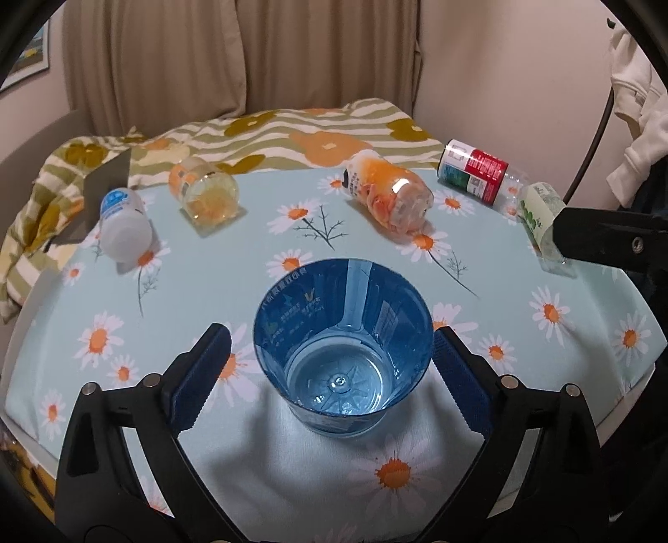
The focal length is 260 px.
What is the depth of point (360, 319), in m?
0.136
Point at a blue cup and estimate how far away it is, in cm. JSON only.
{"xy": [344, 334], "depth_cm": 15.3}
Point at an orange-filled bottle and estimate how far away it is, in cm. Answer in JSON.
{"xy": [395, 195], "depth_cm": 21.4}
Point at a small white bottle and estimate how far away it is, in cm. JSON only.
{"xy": [126, 232], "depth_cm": 19.3}
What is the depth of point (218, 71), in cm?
100.7
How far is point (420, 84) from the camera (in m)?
1.160
